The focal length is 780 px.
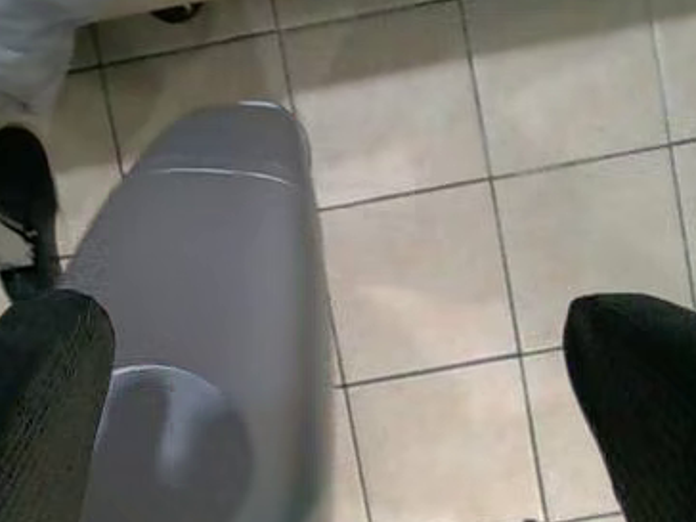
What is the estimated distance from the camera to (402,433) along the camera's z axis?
77.4cm

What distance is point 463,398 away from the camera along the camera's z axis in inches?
30.38

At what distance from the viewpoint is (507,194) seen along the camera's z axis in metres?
0.76

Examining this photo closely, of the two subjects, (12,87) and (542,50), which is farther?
(542,50)

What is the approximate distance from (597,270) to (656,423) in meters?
0.72

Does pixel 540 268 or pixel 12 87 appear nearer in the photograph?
pixel 12 87

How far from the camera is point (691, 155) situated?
77.2 cm

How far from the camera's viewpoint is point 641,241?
0.77m

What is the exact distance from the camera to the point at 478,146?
29.36 inches

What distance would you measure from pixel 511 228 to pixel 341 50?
234 mm

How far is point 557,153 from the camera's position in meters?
0.76

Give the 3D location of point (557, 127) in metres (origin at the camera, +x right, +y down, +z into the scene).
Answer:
(0.198, -0.127, 0.753)

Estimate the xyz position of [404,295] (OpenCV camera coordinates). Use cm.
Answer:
(5.4, 3.4, 75.9)

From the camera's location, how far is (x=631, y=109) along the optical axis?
759 millimetres

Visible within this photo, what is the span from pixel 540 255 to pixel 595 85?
16.9 centimetres

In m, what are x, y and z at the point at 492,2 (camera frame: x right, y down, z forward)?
(0.133, -0.239, 0.731)

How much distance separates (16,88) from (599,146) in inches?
21.14

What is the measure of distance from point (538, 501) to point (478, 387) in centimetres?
13.1

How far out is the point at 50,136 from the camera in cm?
69.8

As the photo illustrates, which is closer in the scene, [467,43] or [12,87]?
[12,87]

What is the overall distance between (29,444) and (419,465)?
738 mm
